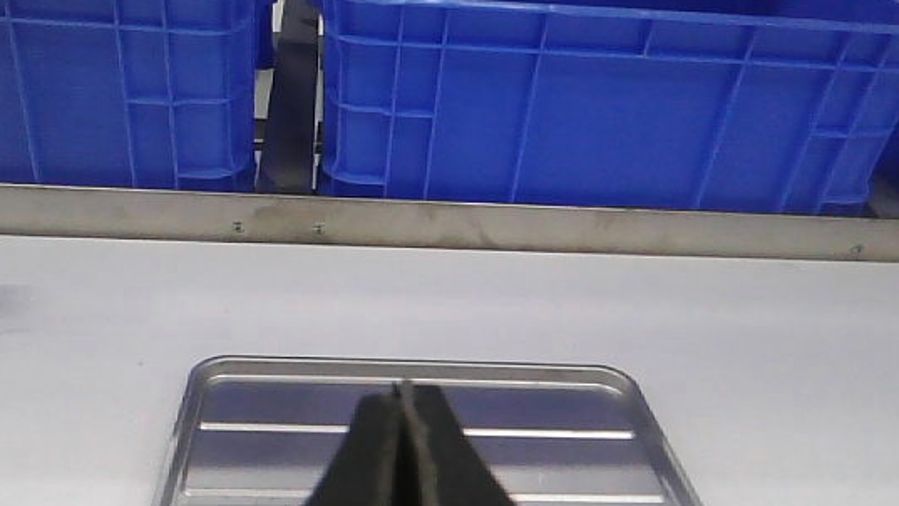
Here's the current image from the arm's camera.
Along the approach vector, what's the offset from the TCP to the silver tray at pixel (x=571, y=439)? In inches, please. 9.9 inches
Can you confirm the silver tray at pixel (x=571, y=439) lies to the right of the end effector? yes
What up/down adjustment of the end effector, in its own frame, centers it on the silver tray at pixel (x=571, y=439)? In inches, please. down 6.8 inches
